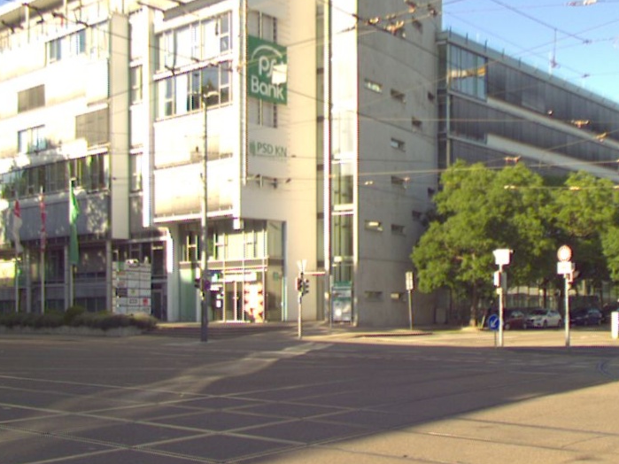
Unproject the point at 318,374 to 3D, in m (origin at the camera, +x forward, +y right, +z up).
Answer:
(19.12, 0.19, -3.02)

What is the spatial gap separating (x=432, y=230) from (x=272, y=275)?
1339 centimetres

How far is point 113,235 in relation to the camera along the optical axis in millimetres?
65020

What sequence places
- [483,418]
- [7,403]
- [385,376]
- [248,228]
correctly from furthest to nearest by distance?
[248,228] → [385,376] → [7,403] → [483,418]

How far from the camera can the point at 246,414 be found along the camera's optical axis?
11719mm

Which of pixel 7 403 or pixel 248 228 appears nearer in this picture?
pixel 7 403

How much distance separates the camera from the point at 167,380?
17827 millimetres

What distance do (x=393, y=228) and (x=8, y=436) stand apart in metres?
50.0

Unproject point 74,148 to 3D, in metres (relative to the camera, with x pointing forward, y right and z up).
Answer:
(67.43, -17.80, 6.10)

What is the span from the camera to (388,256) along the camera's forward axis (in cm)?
5721

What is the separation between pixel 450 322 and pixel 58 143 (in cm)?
3272

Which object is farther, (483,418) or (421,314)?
(421,314)

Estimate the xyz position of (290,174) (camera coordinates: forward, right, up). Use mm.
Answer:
(57895, -1227, 3602)

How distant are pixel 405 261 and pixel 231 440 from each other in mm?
50299

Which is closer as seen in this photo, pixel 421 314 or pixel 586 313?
pixel 421 314

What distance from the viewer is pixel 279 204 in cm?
5689

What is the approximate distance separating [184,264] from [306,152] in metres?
11.3

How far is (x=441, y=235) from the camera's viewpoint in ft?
182

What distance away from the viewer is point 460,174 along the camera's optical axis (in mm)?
57902

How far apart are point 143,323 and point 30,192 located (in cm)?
2578

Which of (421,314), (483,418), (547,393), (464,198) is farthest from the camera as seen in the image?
(421,314)

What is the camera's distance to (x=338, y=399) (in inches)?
541

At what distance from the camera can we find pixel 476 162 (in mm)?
57697
